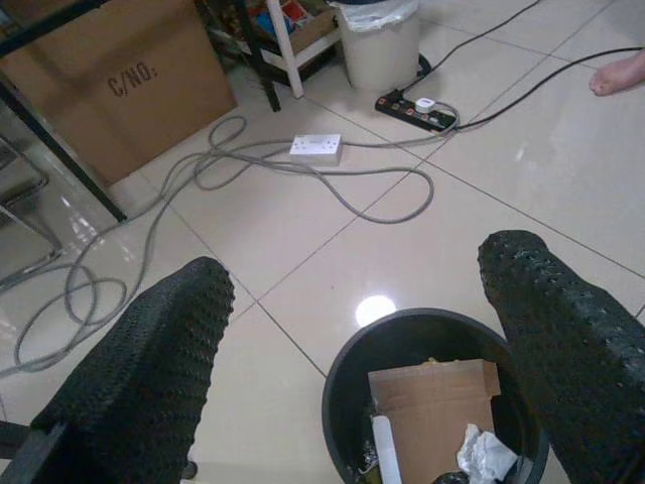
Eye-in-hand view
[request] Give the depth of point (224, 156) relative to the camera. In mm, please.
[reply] Around 1224 millimeters
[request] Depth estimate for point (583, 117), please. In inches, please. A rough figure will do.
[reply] Around 41 inches
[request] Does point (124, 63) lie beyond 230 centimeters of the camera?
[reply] No
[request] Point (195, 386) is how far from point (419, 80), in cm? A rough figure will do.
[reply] Around 131 centimeters
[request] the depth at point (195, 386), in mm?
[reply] Around 83 millimeters
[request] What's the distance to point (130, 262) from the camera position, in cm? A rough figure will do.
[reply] Around 105 centimeters
